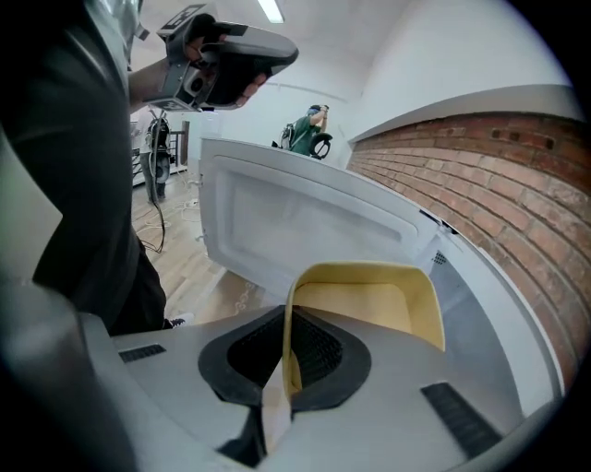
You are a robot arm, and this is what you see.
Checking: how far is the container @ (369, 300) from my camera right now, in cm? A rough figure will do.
Roughly 14 cm from the viewpoint.

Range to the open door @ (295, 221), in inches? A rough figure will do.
The camera is 7 in from the open door @ (295, 221).

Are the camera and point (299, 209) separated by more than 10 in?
No.

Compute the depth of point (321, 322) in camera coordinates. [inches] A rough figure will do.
3 in or so.

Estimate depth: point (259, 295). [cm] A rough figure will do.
The camera is 27 cm from point (259, 295).

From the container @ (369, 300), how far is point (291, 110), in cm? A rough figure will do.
287 cm or so.

